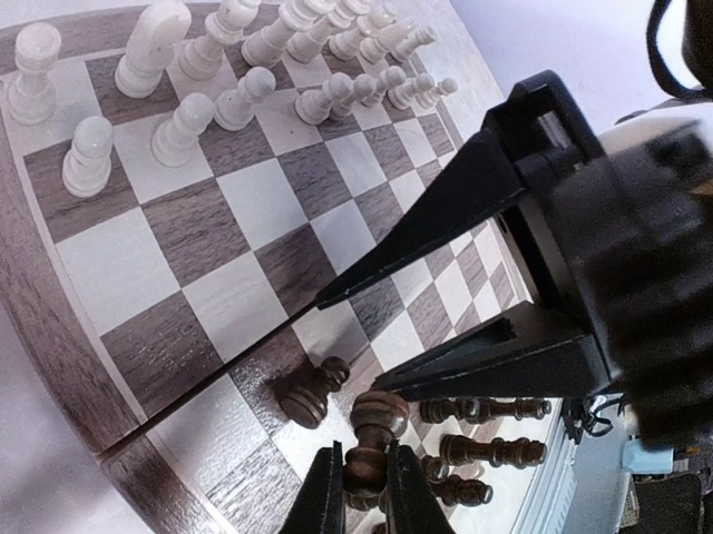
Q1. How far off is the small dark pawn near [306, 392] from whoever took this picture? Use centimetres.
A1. 12.5 centimetres.

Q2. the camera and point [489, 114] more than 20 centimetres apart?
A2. Nope.

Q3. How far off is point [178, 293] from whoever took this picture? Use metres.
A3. 0.114 metres.

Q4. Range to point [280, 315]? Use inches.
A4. 5.5 inches.

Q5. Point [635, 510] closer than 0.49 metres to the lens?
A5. Nope.

